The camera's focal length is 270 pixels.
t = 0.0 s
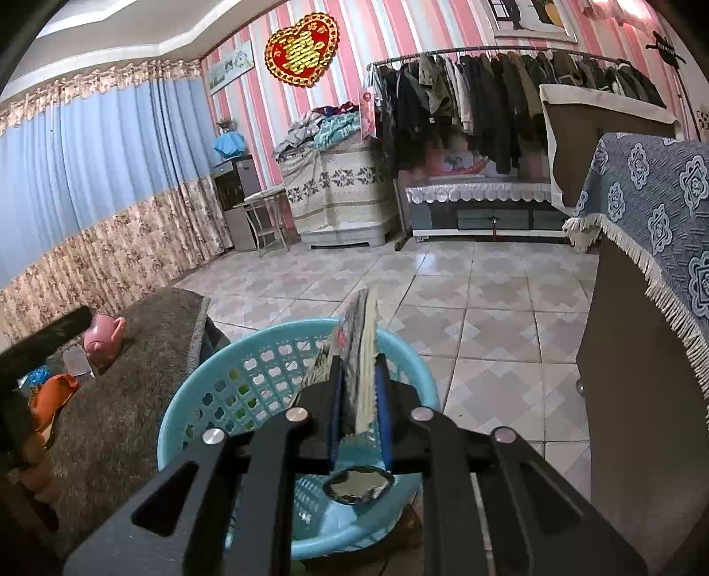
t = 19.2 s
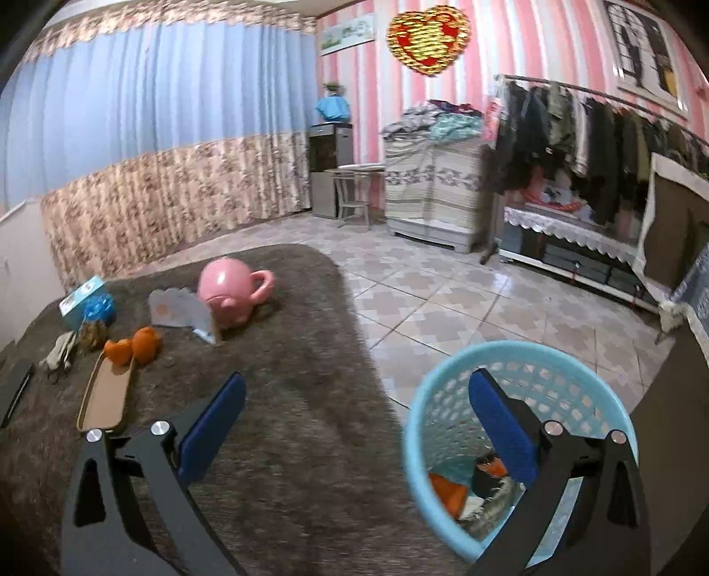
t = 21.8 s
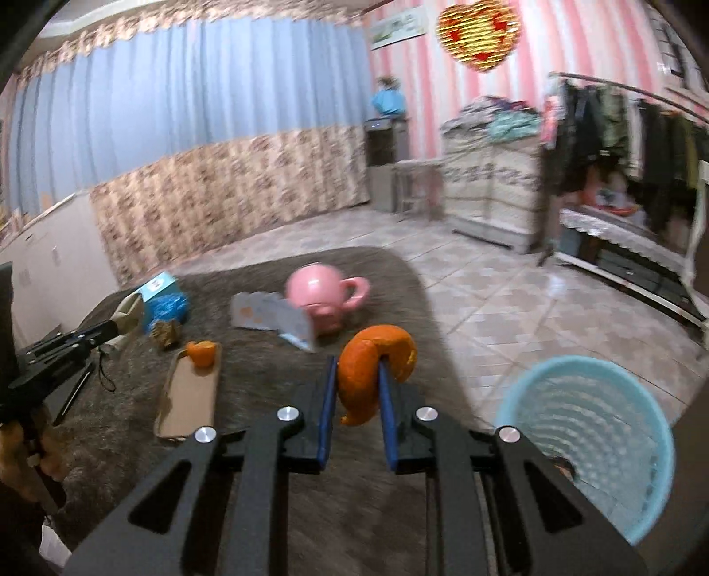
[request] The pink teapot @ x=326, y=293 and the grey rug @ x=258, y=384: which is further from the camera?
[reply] the pink teapot
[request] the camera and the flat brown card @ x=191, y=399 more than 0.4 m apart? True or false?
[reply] false
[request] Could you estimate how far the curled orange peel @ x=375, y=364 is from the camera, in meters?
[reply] 0.11 m
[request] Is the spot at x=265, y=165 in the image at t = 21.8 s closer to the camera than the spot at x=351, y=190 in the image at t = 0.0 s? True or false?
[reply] false
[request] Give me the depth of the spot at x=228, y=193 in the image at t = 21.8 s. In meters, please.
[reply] 2.23 m
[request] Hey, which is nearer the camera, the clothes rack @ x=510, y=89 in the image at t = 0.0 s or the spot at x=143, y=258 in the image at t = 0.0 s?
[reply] the clothes rack @ x=510, y=89 in the image at t = 0.0 s
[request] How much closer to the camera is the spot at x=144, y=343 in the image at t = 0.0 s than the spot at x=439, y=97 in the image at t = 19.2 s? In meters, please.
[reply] 1.54 m
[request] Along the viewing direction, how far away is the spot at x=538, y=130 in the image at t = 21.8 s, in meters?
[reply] 1.24 m
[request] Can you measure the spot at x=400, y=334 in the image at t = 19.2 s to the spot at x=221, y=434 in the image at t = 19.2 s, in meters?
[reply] 1.07 m
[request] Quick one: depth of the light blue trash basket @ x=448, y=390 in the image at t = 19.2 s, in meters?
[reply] 0.26 m
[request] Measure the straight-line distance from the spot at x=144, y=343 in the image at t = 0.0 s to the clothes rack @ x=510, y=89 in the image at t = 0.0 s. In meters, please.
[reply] 1.88 m
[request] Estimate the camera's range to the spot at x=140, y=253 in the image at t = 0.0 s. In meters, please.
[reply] 2.07 m
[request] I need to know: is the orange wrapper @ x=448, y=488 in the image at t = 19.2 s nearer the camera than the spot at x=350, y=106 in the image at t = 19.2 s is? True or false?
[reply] true
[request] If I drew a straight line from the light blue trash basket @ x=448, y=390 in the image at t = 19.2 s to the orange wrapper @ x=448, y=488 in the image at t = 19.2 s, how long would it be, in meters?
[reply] 0.17 m
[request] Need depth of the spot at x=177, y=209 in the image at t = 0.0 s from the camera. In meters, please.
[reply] 2.34 m
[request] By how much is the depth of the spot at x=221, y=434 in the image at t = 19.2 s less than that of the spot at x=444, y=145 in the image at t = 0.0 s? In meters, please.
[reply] 1.70 m
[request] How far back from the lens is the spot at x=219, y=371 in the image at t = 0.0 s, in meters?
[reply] 0.27 m
